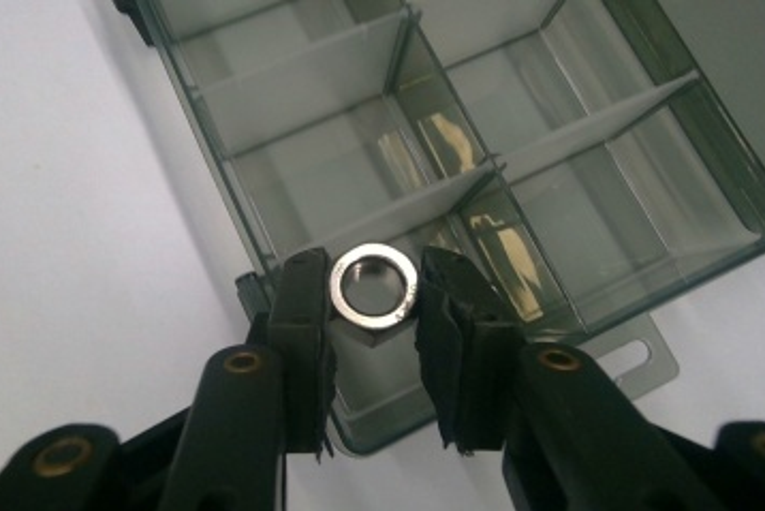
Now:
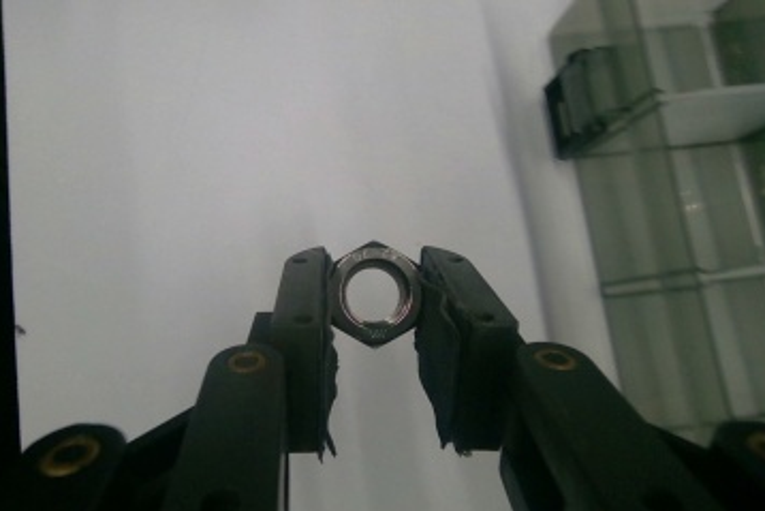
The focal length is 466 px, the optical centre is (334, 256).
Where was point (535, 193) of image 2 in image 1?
[146, 87]
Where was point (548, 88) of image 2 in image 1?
out of view
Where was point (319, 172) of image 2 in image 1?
out of view
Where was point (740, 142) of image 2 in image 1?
out of view
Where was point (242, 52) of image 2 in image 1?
out of view
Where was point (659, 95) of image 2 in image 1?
out of view
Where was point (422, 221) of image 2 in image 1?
[38, 144]
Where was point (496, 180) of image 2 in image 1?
[106, 86]
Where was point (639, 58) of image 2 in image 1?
out of view
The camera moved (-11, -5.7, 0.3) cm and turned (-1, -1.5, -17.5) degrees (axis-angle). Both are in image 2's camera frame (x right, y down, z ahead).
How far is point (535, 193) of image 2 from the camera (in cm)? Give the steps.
In image 1: (146, 87)
Lens distortion: small
Without the rotation = (146, 87) rotated by (1, 1.5, 17.5) degrees = (219, 32)
Disparity in x = 219 − 535 = -316 px
Pixels from centre = 219 − 334 = -115 px
Depth = (focal length × move right − pixels from centre × move ahead) ÷ disparity = (466 × (-11) − (-115) × 0.3) ÷ (-316) = (-5126 − (-34.5)) ÷ (-316) = -5091.5 ÷ (-316) = 16.1 cm
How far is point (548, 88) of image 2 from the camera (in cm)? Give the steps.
In image 1: out of view, so can't triangulate
Estimated depth ≈ 15.8 cm
